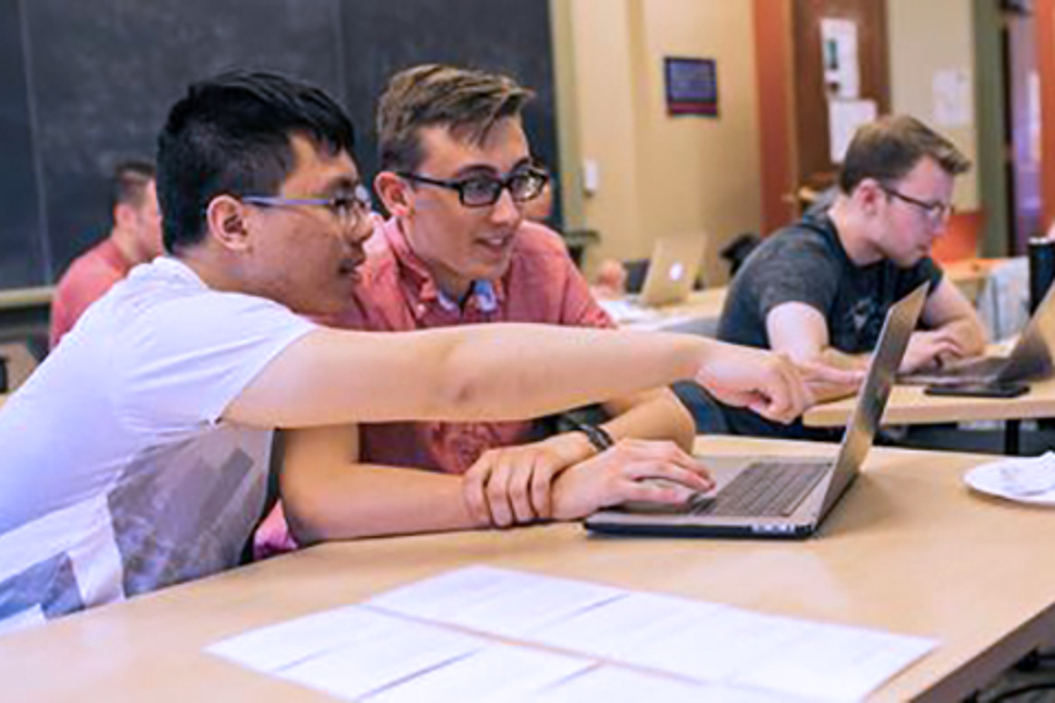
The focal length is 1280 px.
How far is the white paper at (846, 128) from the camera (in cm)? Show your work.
Edge pixels: (839, 98), (839, 164)
True span ~ 34.5 cm
Apparent span = 164 - 98 = 66 px
Distance = focal length * true span / apparent span = 1280 * 34.5 / 66 = 669.1 cm
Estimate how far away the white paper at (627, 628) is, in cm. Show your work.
Edge pixels: (532, 638), (723, 605)
True span ~ 16.3 cm
Apparent span = sqrt((723 - 532)**2 + (638 - 605)**2) = 194 px
Distance = focal length * true span / apparent span = 1280 * 16.3 / 194 = 107.5 cm
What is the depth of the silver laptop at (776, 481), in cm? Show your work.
Edge pixels: (584, 527), (926, 287)
True span ~ 46.5 cm
Apparent span = sqrt((926 - 584)**2 + (527 - 287)**2) = 418 px
Distance = focal length * true span / apparent span = 1280 * 46.5 / 418 = 142.4 cm
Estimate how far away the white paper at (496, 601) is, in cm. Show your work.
Edge pixels: (369, 602), (625, 591)
True span ~ 23.5 cm
Apparent span = sqrt((625 - 369)**2 + (602 - 591)**2) = 256 px
Distance = focal length * true span / apparent span = 1280 * 23.5 / 256 = 117.5 cm
